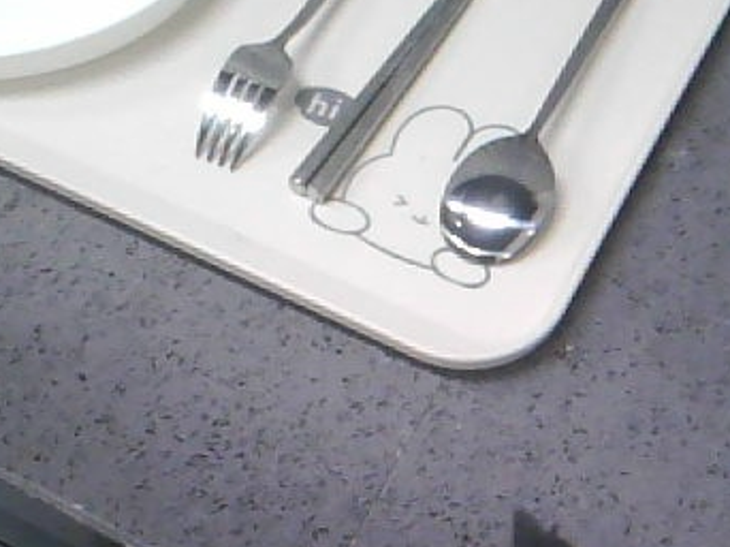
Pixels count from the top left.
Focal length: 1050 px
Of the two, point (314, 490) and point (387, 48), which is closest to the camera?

point (314, 490)

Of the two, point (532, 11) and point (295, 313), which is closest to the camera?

point (295, 313)

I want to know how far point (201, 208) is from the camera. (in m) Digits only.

0.369

